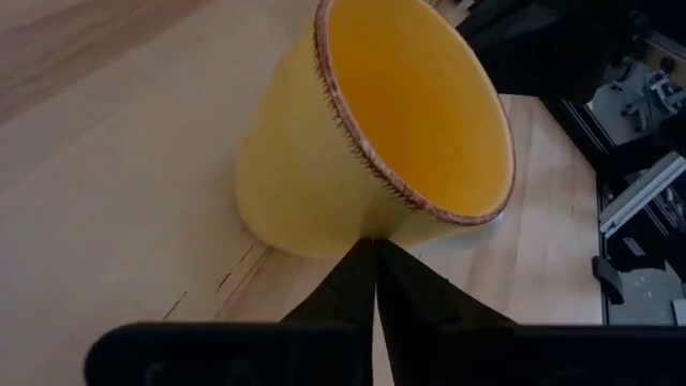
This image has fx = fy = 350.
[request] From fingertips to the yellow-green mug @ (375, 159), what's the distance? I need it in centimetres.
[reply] around 4.0 centimetres
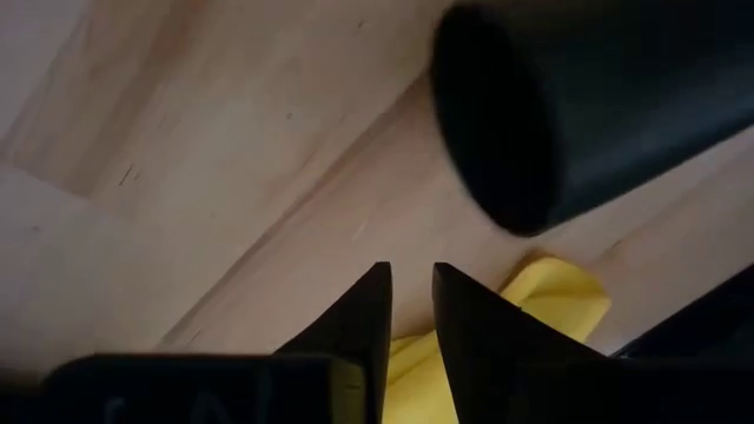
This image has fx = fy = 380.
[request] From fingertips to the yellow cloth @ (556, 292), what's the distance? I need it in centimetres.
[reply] around 16.5 centimetres
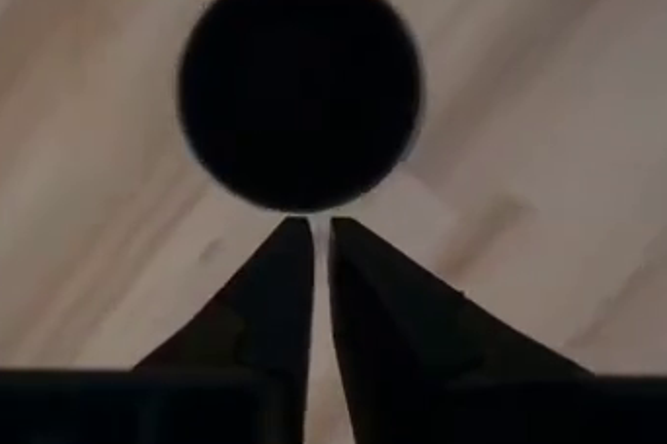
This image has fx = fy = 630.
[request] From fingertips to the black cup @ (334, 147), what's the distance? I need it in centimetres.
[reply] around 7.0 centimetres
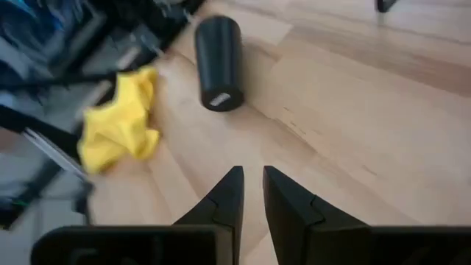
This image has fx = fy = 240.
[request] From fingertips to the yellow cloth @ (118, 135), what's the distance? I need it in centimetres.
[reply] around 40.2 centimetres
